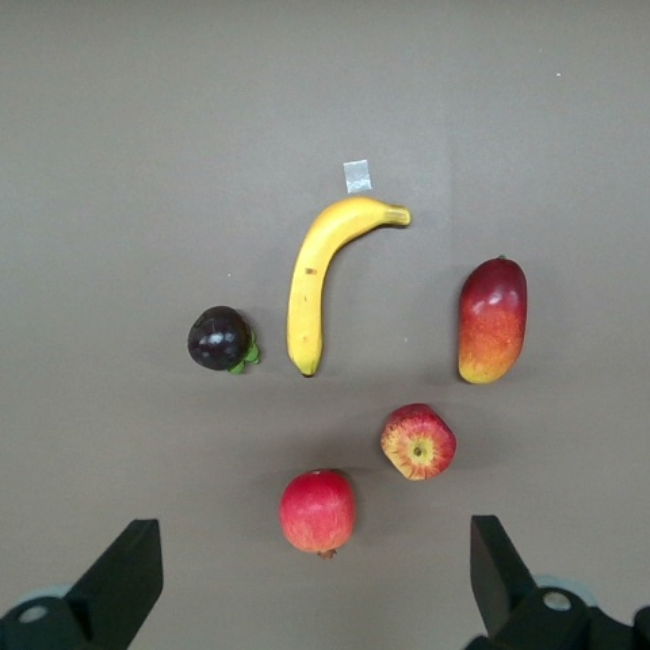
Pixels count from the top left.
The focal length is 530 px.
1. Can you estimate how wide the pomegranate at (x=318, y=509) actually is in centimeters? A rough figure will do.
7 centimetres
